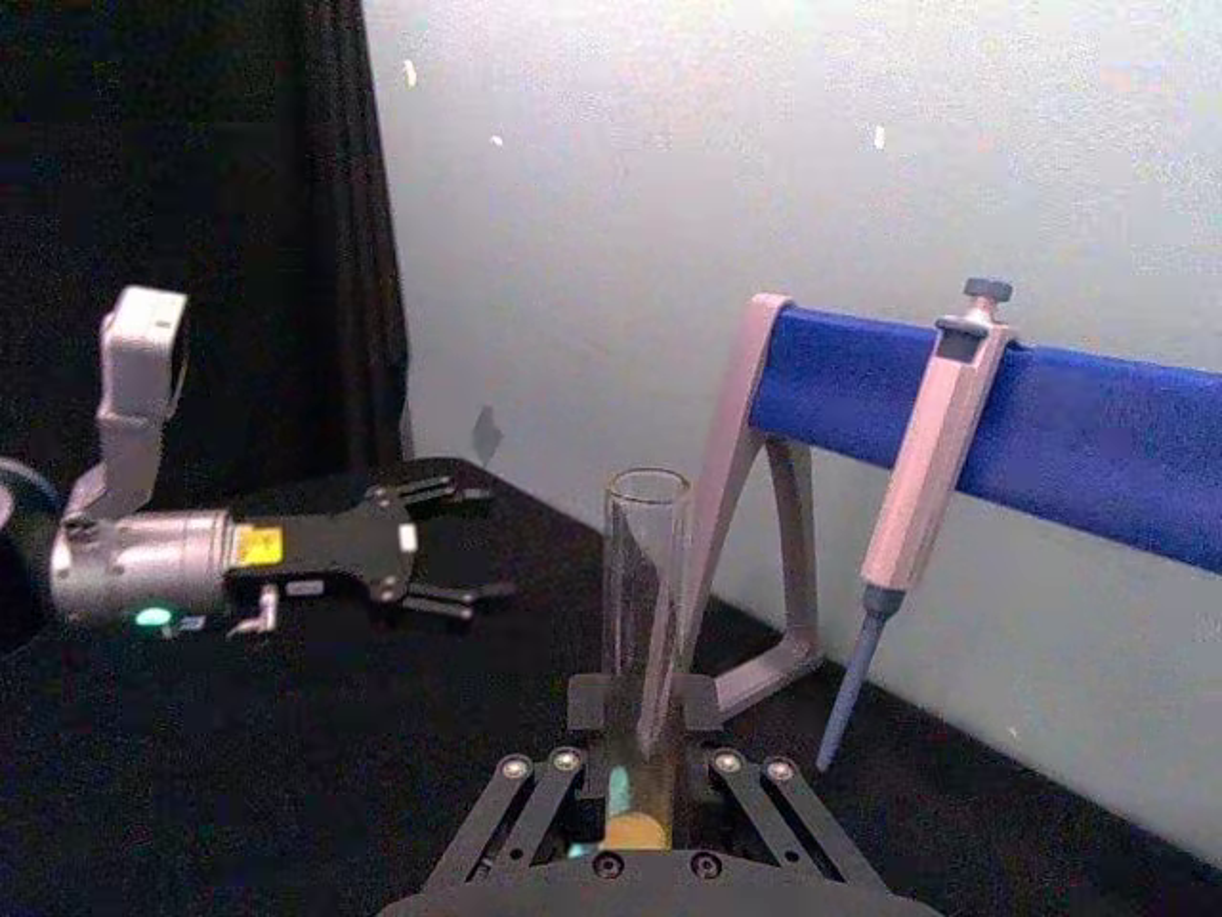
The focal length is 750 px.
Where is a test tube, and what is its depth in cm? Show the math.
Position in the image: (638, 765)
Opposite edges: (604, 656), (678, 659)
Apparent span = √((678 - 604)² + (659 - 656)²) = 74 px
True span ≈ 1.3 cm
Distance = focal length × true span / apparent span = 750 × 1.3 / 74 = 13.2 cm
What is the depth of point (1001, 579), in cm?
45.2
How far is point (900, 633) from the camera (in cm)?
51.3
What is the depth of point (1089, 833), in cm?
40.5
